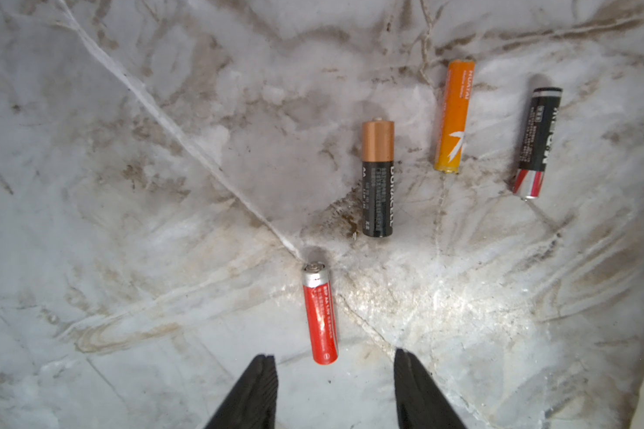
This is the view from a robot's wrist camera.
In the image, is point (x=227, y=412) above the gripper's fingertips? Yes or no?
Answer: No.
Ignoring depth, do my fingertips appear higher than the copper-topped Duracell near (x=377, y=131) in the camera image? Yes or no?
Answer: No.
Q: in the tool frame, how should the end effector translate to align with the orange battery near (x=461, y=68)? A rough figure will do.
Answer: 2 inches right, then 3 inches up.
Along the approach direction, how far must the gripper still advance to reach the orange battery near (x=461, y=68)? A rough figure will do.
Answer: Approximately 3 inches.
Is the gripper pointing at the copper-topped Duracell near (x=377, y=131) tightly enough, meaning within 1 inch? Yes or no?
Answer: No.
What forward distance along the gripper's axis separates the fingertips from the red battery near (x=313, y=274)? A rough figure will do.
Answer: Approximately 2 inches.
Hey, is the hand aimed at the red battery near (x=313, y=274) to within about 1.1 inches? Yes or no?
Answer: Yes.
